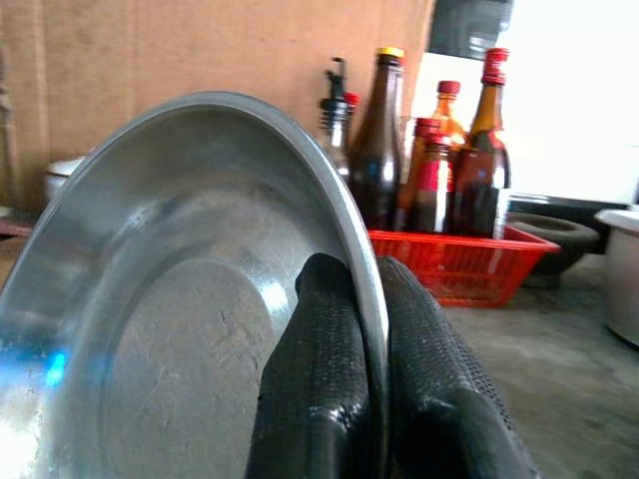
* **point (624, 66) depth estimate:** 25.8 in
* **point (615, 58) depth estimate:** 25.6 in
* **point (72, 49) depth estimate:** 21.1 in
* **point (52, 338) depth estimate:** 6.5 in
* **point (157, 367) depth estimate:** 5.7 in
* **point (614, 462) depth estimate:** 9.5 in
